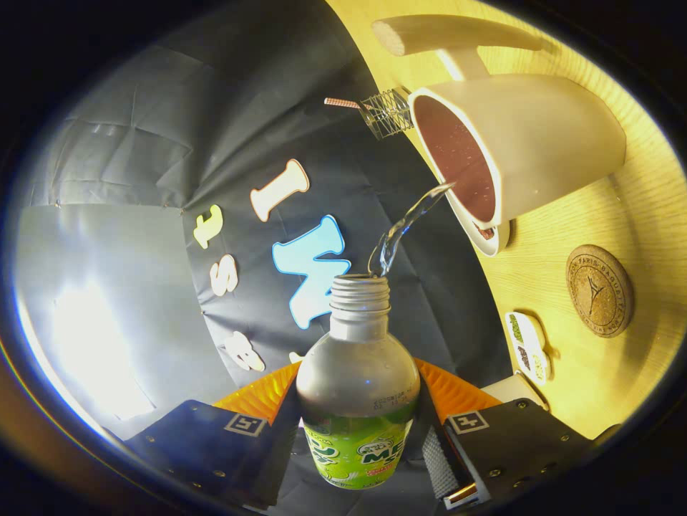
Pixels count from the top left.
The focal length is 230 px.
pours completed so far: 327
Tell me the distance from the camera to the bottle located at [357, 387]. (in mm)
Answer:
Approximately 85 mm
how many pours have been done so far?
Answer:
327 pours
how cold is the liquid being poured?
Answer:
can't tell from a photo
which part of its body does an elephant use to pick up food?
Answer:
an elephant uses its trunk to pick up food.
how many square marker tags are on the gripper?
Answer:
two
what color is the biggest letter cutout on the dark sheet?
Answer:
the biggest letter cutout is light blue.
